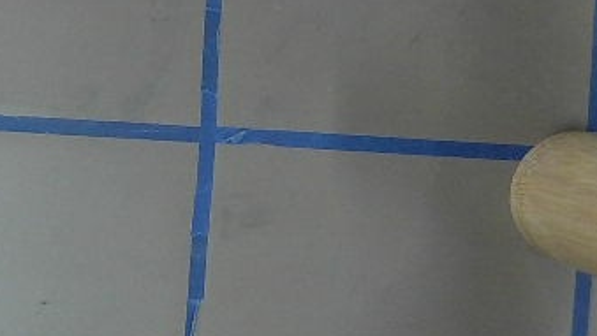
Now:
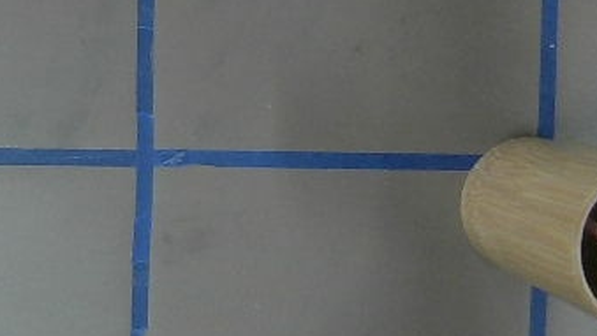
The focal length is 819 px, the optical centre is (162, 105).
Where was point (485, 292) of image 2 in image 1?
[530, 278]
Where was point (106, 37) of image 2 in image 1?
[175, 17]
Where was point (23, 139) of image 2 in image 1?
[92, 112]
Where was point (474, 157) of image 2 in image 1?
[525, 148]
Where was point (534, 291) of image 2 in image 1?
[580, 277]
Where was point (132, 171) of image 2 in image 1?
[195, 147]
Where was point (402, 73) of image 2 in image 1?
[458, 63]
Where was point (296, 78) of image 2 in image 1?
[356, 64]
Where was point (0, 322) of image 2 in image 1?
[62, 286]
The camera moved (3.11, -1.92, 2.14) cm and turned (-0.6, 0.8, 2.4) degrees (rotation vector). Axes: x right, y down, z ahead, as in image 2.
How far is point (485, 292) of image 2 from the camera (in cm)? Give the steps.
Same point in image 1: (530, 278)
Lens distortion: small
Corrected for the turn = (530, 278) rotated by (0.6, -0.8, -2.4) degrees = (522, 253)
Parallax in y = 253 - 292 = -39 px
Pixels from centre = 253 - 105 = 148 px
Depth = (focal length * move down - pixels from centre * move ahead) / parallax = (819 * (-1.92) - 148 * 2.14) / (-39) = (-1572.48 - 316.72) / (-39) = -1889.2 / (-39) = 48.4 cm
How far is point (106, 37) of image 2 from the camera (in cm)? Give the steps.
Same point in image 1: (175, 17)
Lens distortion: small
Corrected for the turn = (175, 17) rotated by (0.6, -0.8, -2.4) degrees = (160, 8)
Parallax in x = 160 - 106 = 54 px
Pixels from centre = 160 - 162 = -2 px
Depth = (focal length * move right - pixels from centre * move ahead) / parallax = (819 * 3.11 - (-2) * 2.14) / 54 = (2547.09 - (-4.28)) / 54 = 2551.37 / 54 = 47.2 cm
